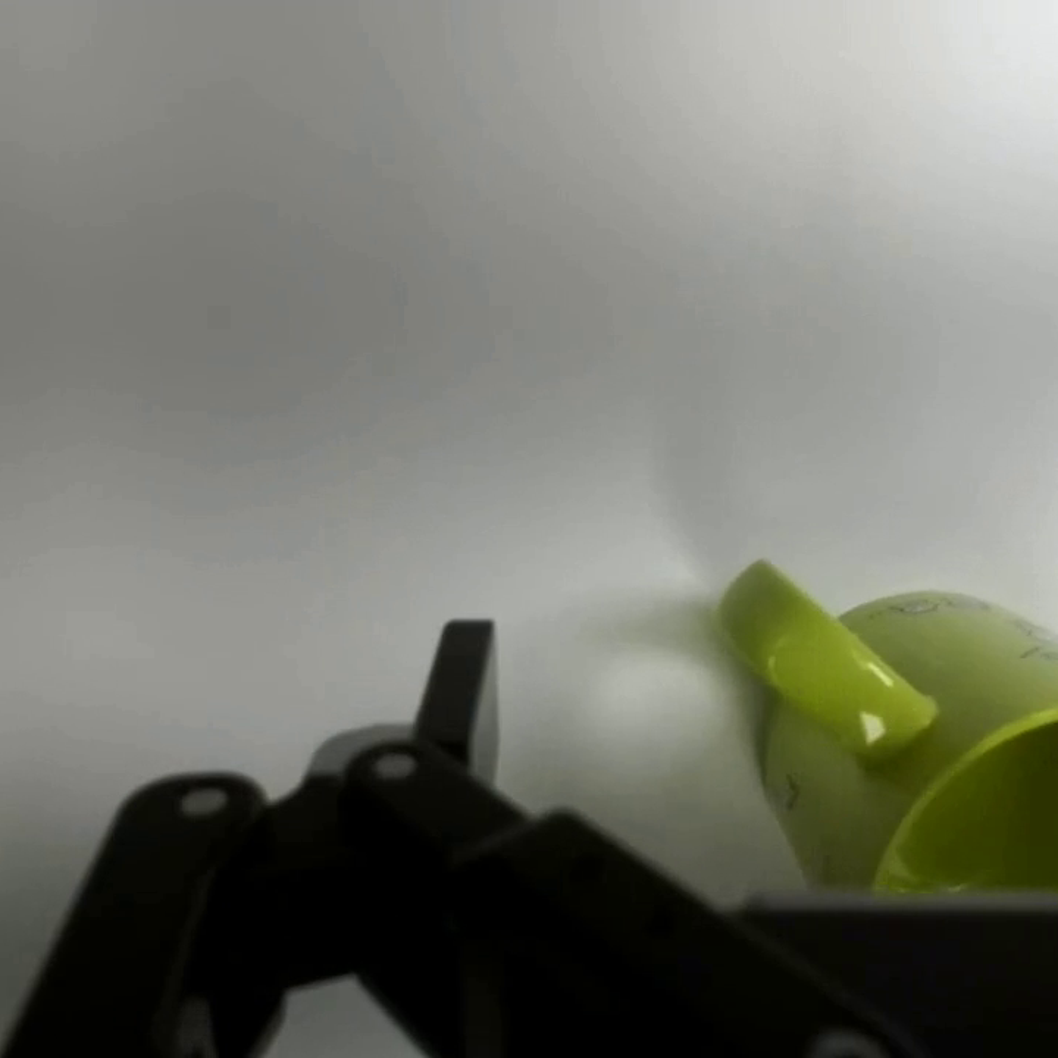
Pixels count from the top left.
**Question:** Looking at this image, is the handle at pixel 814,663 too wide for a gripper whose fingers open to 0.79cm?
**Answer:** Yes

**Question:** To be centred horizontally in the shot, must the green mug at pixel 926,670 move to the right or to the left?
**Answer:** left

**Question:** Does the handle at pixel 814,663 have to move left or right to be centred horizontally in the picture?
**Answer:** left

